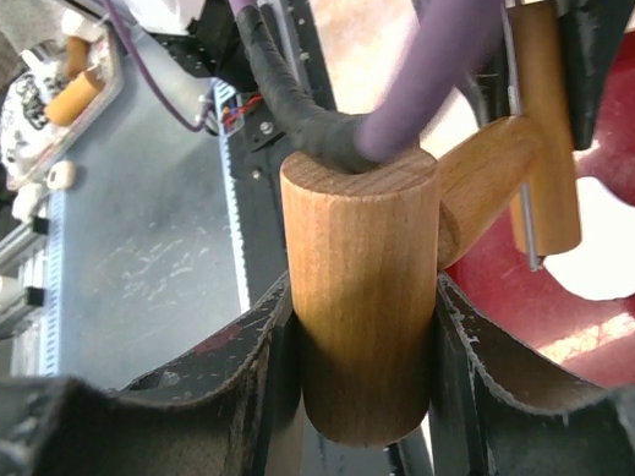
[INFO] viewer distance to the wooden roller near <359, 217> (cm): 9.5
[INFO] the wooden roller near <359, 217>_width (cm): 2.9
